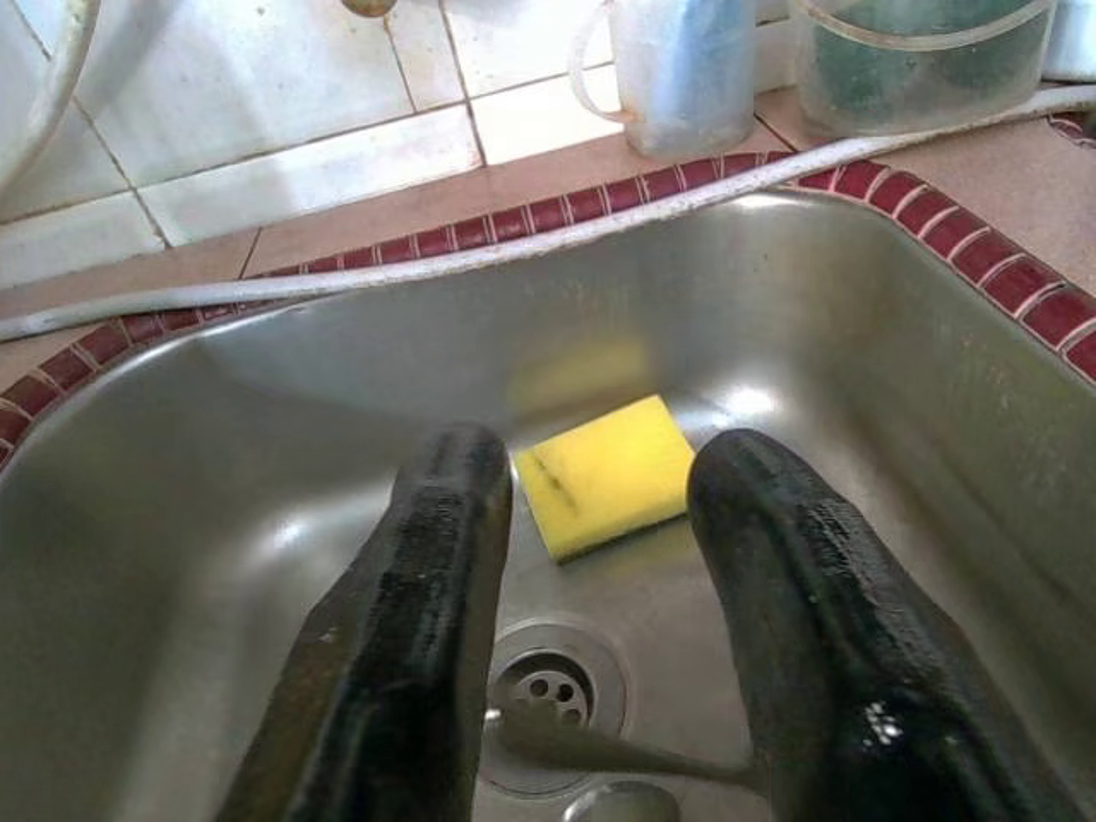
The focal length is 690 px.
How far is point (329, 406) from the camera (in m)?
0.381
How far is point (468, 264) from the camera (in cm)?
32.6
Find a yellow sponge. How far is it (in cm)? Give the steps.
Position in the image: (603, 480)
Edges: (532, 508), (690, 445)
Size in the image = √((690 - 532)² + (508 - 445)²) = 170 px
Actual size ≈ 9.3 cm
Depth = focal length × actual size / size in the image = 690 × 9.3 / 170 = 37.7 cm
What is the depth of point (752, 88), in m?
0.330
